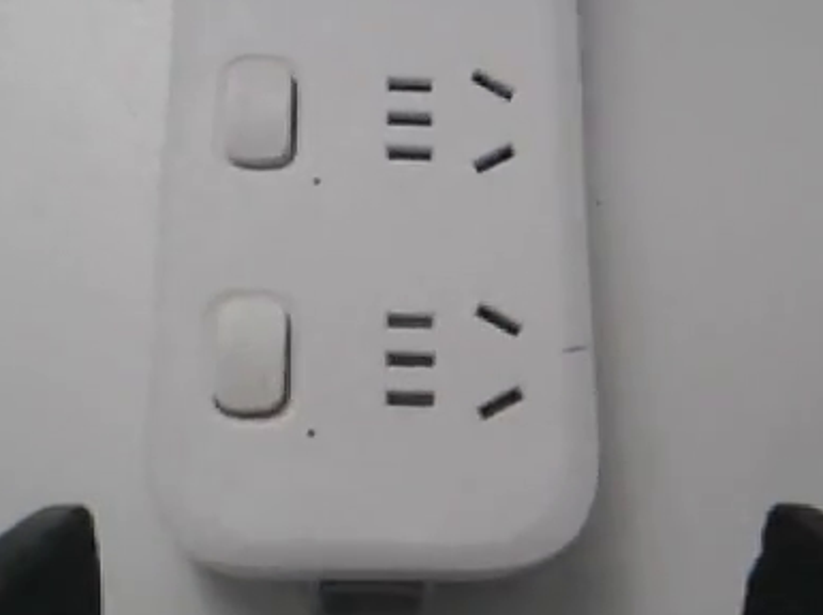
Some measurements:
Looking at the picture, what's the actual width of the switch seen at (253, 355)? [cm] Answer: Looks like 1.2 cm.
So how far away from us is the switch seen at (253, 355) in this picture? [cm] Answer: About 16.8 cm from the camera.
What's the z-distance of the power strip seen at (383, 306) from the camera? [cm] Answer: The camera is 17.2 cm from the power strip seen at (383, 306).
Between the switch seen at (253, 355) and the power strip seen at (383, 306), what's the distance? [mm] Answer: I get 23 mm.
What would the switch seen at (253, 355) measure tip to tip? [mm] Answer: It's 20 mm long.
